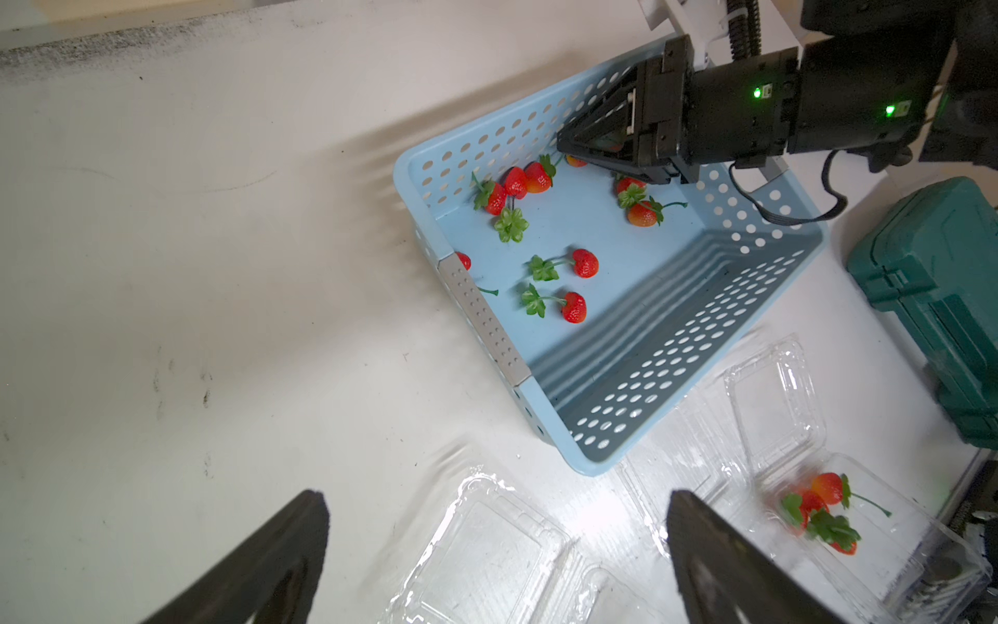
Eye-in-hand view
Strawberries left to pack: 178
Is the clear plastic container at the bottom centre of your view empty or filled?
The clear plastic container at the bottom centre is empty.

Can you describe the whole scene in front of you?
A light blue basket with several strawberries sits on a scuffed white surface, and a black robot arm with green lights reaches into it from the upper right. Clear plastic containers lie below and to the right of the basket, one of them with strawberries in it. A dark green case is at the right edge, and two dark, blurry gripper fingers show at the bottom.

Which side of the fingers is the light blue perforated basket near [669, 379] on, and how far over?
Right by 116 mm.

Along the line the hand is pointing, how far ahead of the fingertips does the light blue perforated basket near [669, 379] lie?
About 129 mm.

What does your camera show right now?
A black robot arm reaches into a light blue perforated basket holding strawberries, with clear plastic containers nearby on a white surface.

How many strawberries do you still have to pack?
There are 178 strawberries left to pack.

